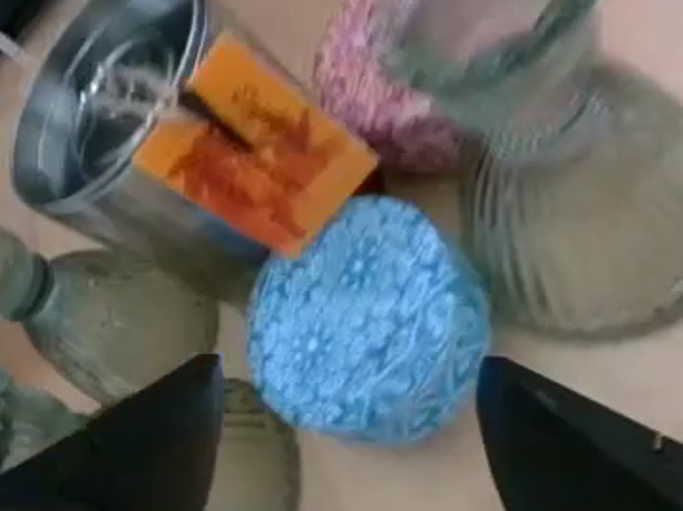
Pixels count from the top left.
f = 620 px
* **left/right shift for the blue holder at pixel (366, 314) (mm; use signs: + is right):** 8
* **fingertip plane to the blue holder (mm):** 44
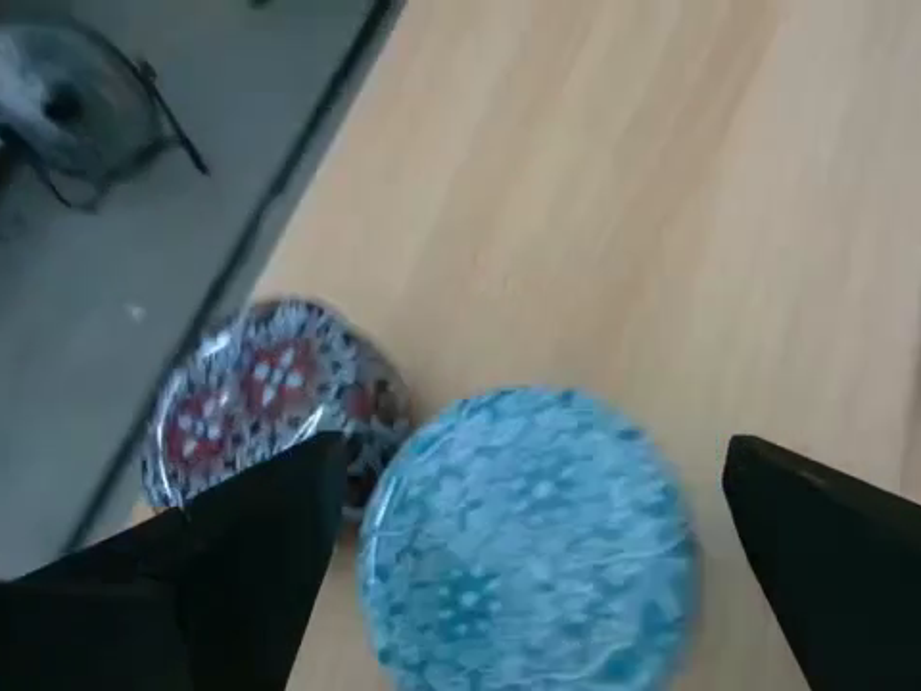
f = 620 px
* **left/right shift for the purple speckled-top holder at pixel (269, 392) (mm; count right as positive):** -60
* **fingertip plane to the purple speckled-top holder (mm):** 40
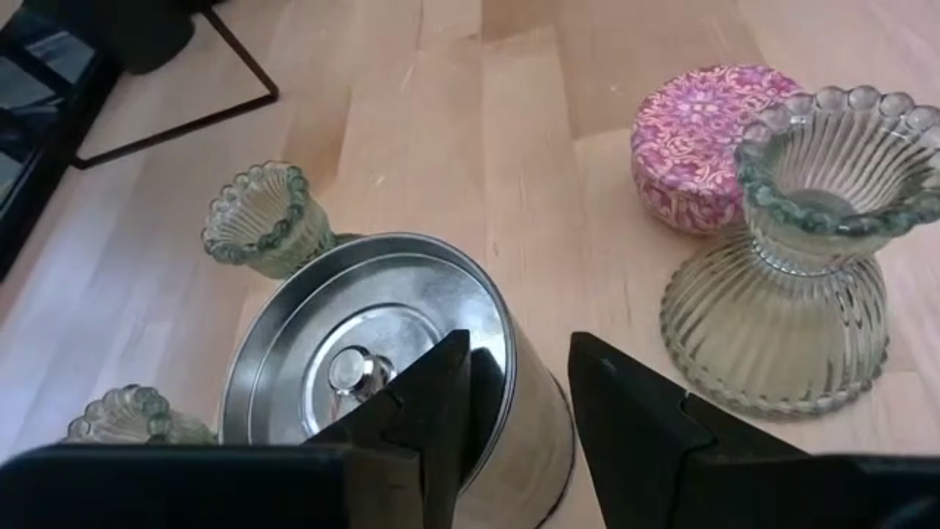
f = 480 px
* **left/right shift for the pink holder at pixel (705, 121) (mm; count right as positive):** 69
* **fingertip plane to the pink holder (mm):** 74
